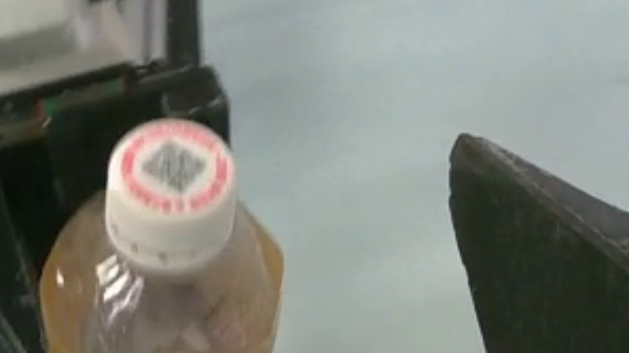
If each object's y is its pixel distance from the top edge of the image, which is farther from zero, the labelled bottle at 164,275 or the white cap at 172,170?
the labelled bottle
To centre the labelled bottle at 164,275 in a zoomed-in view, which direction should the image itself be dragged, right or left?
right
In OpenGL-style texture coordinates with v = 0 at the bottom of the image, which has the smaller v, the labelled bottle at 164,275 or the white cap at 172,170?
the labelled bottle
